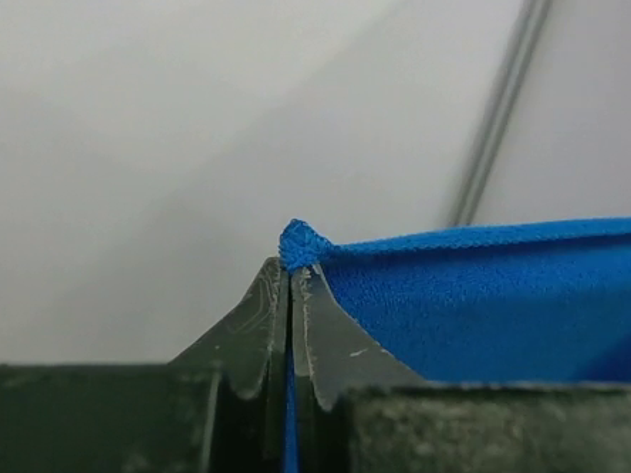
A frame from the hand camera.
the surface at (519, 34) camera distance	89.2 cm.
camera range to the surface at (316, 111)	76.4 cm.
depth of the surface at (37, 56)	54.4 cm.
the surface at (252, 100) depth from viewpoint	70.2 cm.
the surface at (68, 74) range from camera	56.9 cm.
